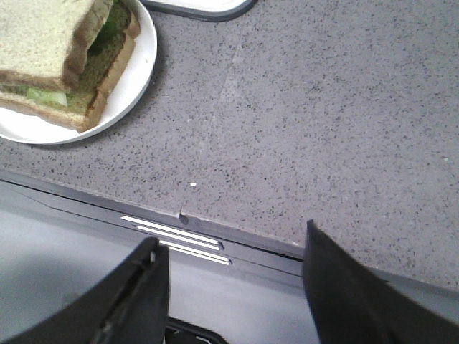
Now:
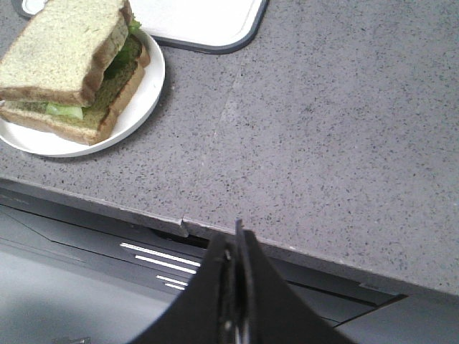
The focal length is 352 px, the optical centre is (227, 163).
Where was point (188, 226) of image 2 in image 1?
[187, 219]
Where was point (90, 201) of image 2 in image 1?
[83, 191]
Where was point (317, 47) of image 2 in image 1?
[327, 13]
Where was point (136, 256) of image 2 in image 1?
[138, 227]
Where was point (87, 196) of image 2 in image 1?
[79, 187]
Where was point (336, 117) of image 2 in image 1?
[347, 97]
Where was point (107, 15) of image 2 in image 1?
out of view
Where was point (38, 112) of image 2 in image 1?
[20, 94]
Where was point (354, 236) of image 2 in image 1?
[361, 232]
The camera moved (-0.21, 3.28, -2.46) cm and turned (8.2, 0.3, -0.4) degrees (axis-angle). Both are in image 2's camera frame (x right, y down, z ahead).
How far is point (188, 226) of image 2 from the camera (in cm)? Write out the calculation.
Same point in image 1: (187, 219)
Lens distortion: small
Without the rotation = (187, 219) rotated by (-8.2, -0.3, 0.4) degrees = (183, 272)
Disparity in y = 272 - 226 = 46 px
Pixels from centre = 272 - 163 = 109 px
Depth = (focal length * move down - pixels from centre * move ahead) / disparity = (352 * 3.28 - 109 * (-2.46)) / 46 = (1154.56 - (-268.14)) / 46 = 1422.7 / 46 = 30.9 cm
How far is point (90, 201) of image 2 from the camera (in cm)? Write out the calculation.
Same point in image 1: (83, 191)
Lens distortion: small
Without the rotation = (83, 191) rotated by (-8.2, -0.3, 0.4) degrees = (77, 242)
Disparity in y = 242 - 201 = 41 px
Pixels from centre = 242 - 163 = 79 px
Depth = (focal length * move down - pixels from centre * move ahead) / disparity = (352 * 3.28 - 79 * (-2.46)) / 41 = (1154.56 - (-194.34)) / 41 = 1348.9 / 41 = 32.9 cm
